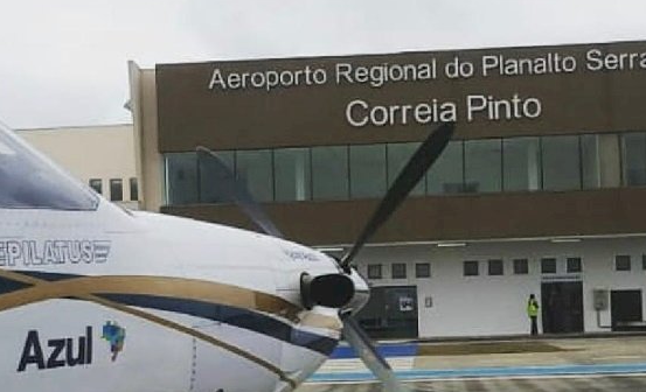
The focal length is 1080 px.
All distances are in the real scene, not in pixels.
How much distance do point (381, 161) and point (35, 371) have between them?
3400 centimetres

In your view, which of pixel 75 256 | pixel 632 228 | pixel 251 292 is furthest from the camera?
pixel 632 228

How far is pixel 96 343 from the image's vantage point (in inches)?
161

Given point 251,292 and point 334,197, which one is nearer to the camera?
point 251,292

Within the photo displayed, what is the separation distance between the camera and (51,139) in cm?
4855

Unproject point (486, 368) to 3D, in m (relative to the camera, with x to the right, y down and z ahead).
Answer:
(3.49, 3.68, 23.01)

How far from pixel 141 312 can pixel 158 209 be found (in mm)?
34093

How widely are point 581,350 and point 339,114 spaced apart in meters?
13.1

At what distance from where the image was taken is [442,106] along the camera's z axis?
37679 millimetres

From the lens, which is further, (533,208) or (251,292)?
(533,208)

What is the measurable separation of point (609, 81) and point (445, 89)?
5617 mm

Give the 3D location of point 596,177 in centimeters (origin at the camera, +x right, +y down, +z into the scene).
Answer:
(945, -62, 3750)

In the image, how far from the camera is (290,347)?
571 centimetres

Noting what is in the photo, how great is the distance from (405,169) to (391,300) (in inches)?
1222

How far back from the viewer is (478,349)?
3042 cm

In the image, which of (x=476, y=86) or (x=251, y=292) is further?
(x=476, y=86)

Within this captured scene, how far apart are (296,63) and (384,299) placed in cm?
897

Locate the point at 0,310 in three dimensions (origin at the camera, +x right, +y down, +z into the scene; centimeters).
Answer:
(-110, 39, 363)

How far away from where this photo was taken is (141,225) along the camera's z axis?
15.5 ft

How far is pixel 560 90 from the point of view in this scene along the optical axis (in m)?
37.6

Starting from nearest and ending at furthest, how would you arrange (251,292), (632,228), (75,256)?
(75,256)
(251,292)
(632,228)

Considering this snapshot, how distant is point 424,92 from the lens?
124ft

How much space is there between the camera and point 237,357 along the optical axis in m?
5.15
